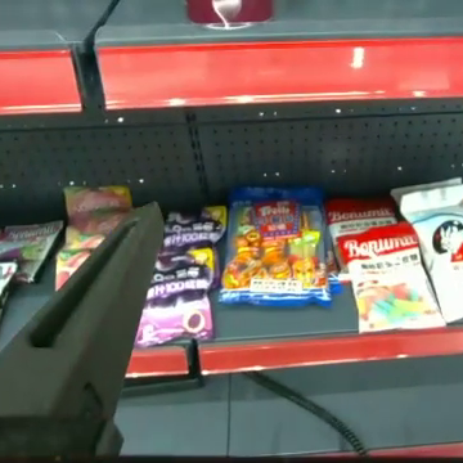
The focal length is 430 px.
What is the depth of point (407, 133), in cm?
70.1
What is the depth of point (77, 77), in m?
0.290
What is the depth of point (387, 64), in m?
0.295
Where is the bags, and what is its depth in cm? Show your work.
Position in the image: (270, 245)
Opposite edges: (225, 246), (326, 246)
Span in pixels = 326 - 225 = 101 px
Actual span: about 15.6 cm
Distance = focal length * actual span / span in pixels = 430 * 15.6 / 101 = 66.4 cm
